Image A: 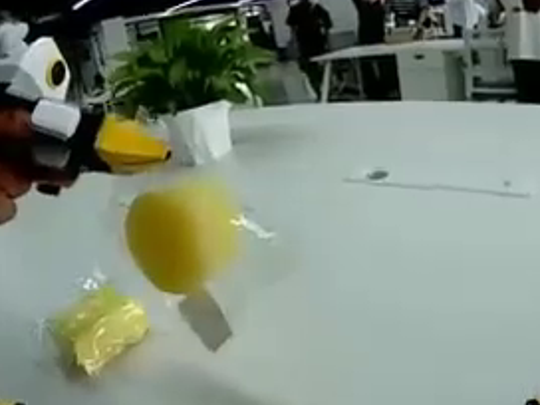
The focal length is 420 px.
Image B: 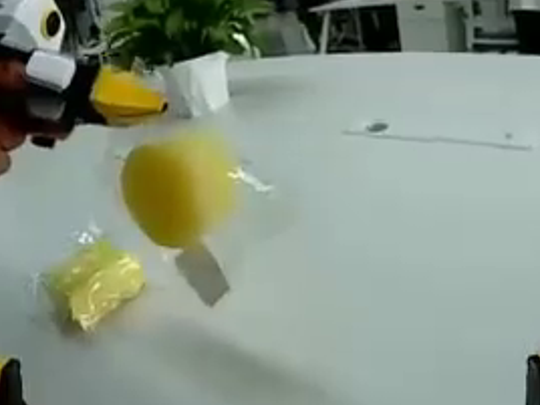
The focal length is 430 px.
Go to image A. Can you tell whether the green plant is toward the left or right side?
Left
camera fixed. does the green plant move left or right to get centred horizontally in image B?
Right
